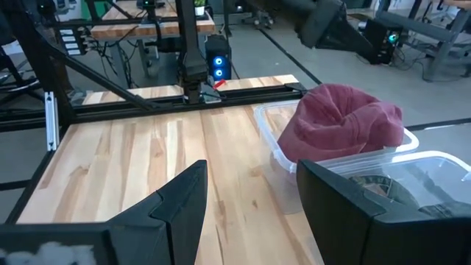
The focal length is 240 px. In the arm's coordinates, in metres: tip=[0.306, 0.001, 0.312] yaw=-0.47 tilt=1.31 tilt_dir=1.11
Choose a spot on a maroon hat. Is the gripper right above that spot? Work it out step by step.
Maroon hat: at (338, 121)
Where the gripper would land: below the picture
Offset right in the picture ≈ 0.176 m
Offset up in the picture ≈ 0.291 m
Picture right, in the arm's axes = (cos(yaw), sin(yaw)) = (cos(-0.47), sin(-0.47)) = (0.892, -0.453)
Picture up, in the arm's axes = (-sin(yaw), cos(yaw)) = (0.453, 0.892)
Move = offset right · picture right + offset up · picture up = 0.176 · (0.892, -0.453) + 0.291 · (0.453, 0.892) = (0.289, 0.180) m
Goal = tip + move = (0.306, 0.001) + (0.289, 0.180) = (0.595, 0.181) m
Length of the move = √(0.289² + 0.180²) = 0.340 m
Lined up (within 0.02 m)? 0.340 ≥ 0.02, so no
